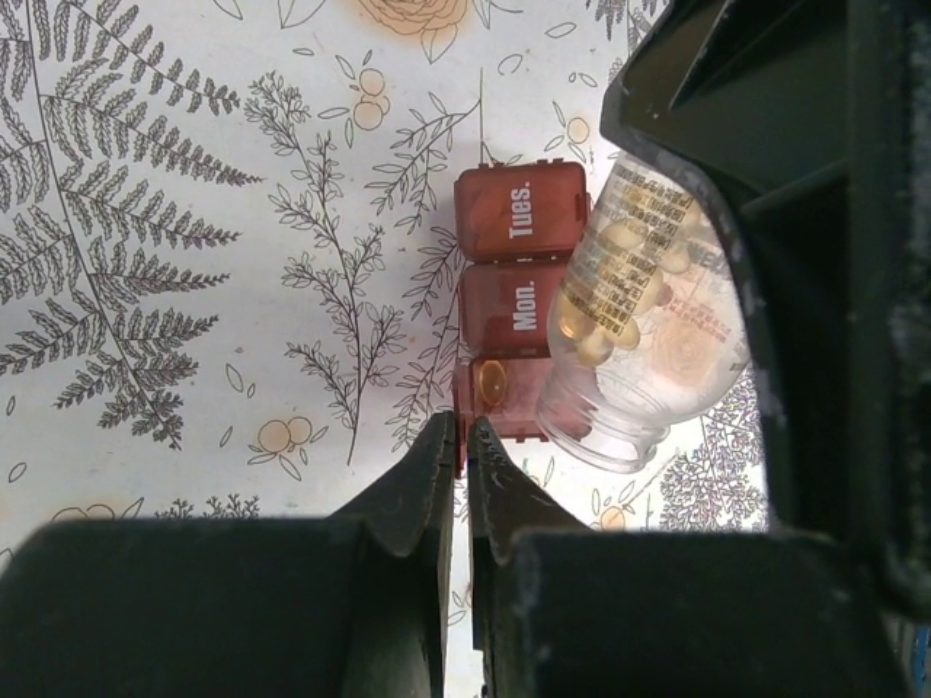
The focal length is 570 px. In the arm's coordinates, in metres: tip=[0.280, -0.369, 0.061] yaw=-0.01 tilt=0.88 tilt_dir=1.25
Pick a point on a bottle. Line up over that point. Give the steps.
Bottle: pixel (645, 313)
Spot straight below the gripper: (412, 405)
Gap right in the picture ~ 0.030 m
Gap up in the picture ~ 0.030 m
Picture right, in the arm's axes = (cos(yaw), sin(yaw)) = (cos(-0.01), sin(-0.01)) = (1.000, -0.010)
Picture up, in the arm's axes = (-sin(yaw), cos(yaw)) = (0.010, 1.000)
Move = gap right * picture right + gap up * picture up = 0.030 * (1.000, -0.010) + 0.030 * (0.010, 1.000) = (0.030, 0.030) m
New position = tip + move = (0.280, -0.369) + (0.030, 0.030) = (0.310, -0.339) m
Distance to move = sqrt(0.030**2 + 0.030**2) = 0.042 m
Lined up already (within 0.02 m)? 0.042 >= 0.02, so no
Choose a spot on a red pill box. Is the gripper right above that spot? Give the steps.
Red pill box: pixel (518, 211)
Spot straight below the gripper: (412, 405)
Gap right in the picture ~ 0.023 m
Gap up in the picture ~ 0.061 m
Picture right, in the arm's axes = (cos(yaw), sin(yaw)) = (cos(-0.01), sin(-0.01)) = (1.000, -0.010)
Picture up, in the arm's axes = (-sin(yaw), cos(yaw)) = (0.010, 1.000)
Move = gap right * picture right + gap up * picture up = 0.023 * (1.000, -0.010) + 0.061 * (0.010, 1.000) = (0.024, 0.061) m
New position = tip + move = (0.280, -0.369) + (0.024, 0.061) = (0.304, -0.308) m
Distance to move = sqrt(0.024**2 + 0.061**2) = 0.066 m
Lined up (within 0.02 m)? 0.066 >= 0.02, so no
